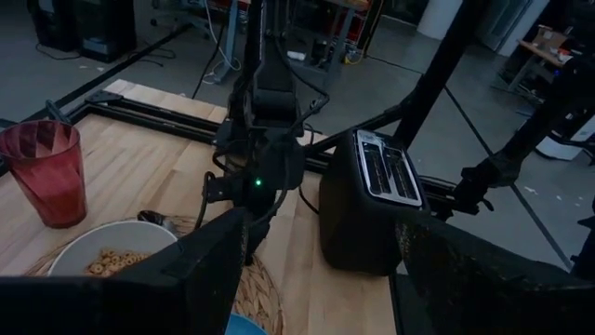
<question>For this image, determine the depth of the surface at (209, 61). Give it in feet. A rough figure will do.</question>
<answer>10 ft.</answer>
<question>Based on this photo, what's the distance between the surface at (334, 110) and the surface at (192, 66), in feet? A rough figure will do.</question>
<answer>roughly 5 ft</answer>
<question>Using depth, how far is the surface at (357, 263) from the surface at (341, 107), in feet? A rough figure will do.</question>
<answer>They're about 9 ft apart.</answer>
<question>Does the camera see the surface at (357, 263) at a greater distance than the surface at (192, 66)?</question>
<answer>Nope.</answer>
